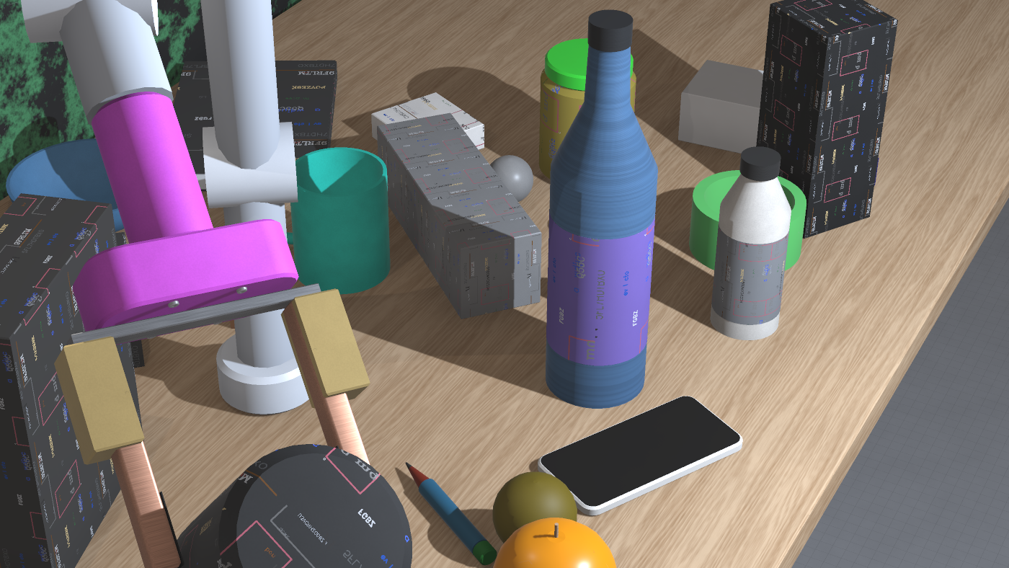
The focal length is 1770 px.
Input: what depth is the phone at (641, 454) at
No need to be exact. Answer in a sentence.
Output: The z-distance from the camera to the phone at (641, 454) is 1.3 meters.
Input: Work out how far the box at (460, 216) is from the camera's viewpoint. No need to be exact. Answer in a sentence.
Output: Measured from the camera, the box at (460, 216) is 1.4 meters away.
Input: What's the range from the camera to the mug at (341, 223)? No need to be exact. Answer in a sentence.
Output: The distance from the camera to the mug at (341, 223) comes out to 1.4 meters.
